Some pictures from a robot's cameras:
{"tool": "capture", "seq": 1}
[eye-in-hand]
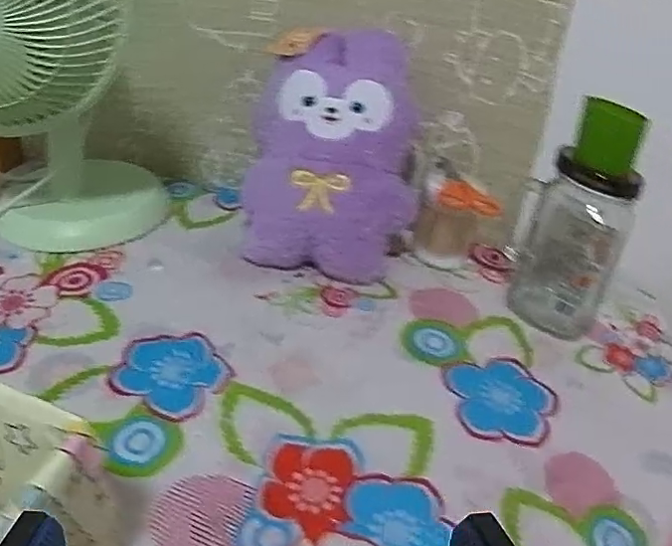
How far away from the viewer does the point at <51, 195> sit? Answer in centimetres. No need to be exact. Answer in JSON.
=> {"value_cm": 52}
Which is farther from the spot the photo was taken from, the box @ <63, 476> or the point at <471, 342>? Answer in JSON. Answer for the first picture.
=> {"value": "point at <471, 342>"}
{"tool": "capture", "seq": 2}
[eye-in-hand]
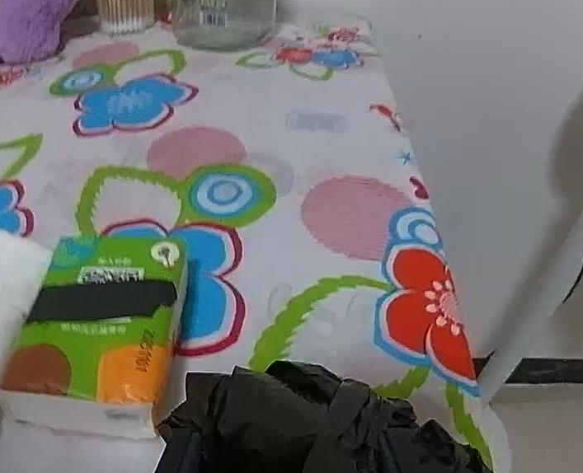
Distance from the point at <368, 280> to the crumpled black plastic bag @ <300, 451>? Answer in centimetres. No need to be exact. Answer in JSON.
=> {"value_cm": 11}
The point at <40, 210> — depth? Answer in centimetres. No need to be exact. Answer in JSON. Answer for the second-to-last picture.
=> {"value_cm": 50}
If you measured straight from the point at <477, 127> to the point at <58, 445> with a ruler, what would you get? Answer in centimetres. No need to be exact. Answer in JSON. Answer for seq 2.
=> {"value_cm": 59}
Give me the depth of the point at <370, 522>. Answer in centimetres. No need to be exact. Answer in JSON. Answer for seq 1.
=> {"value_cm": 30}
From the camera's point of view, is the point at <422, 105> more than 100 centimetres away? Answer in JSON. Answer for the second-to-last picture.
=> {"value": false}
